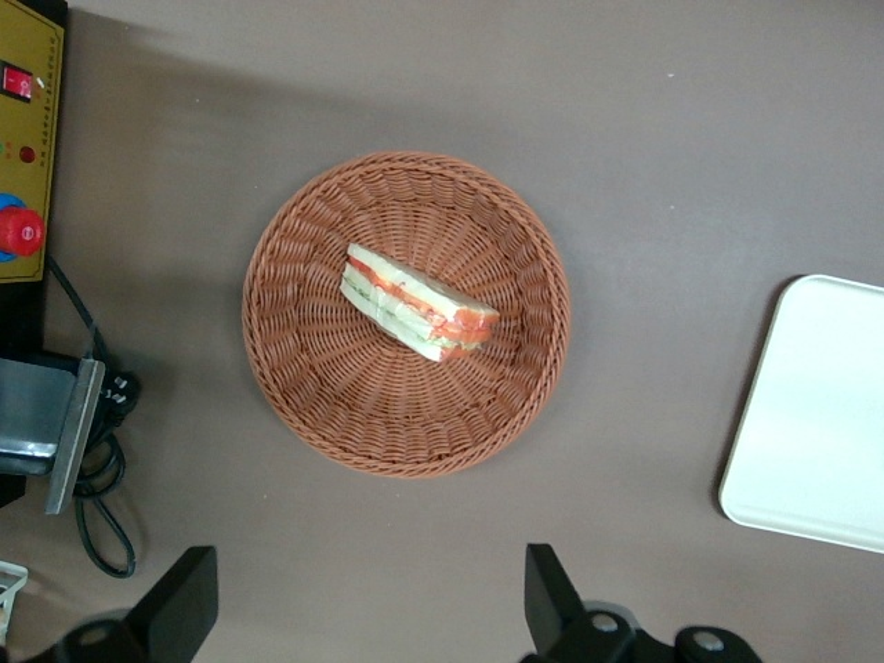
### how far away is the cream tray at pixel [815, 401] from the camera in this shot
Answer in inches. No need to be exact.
Roughly 21 in.

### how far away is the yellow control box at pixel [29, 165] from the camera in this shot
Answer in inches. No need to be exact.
Roughly 19 in.

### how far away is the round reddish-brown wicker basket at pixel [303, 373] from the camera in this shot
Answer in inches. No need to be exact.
Roughly 21 in.

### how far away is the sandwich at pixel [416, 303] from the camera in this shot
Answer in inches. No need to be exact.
Roughly 18 in.

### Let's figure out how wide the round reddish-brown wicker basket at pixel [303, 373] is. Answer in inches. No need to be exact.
roughly 12 in

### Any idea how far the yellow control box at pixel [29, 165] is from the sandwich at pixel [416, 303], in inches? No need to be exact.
roughly 14 in

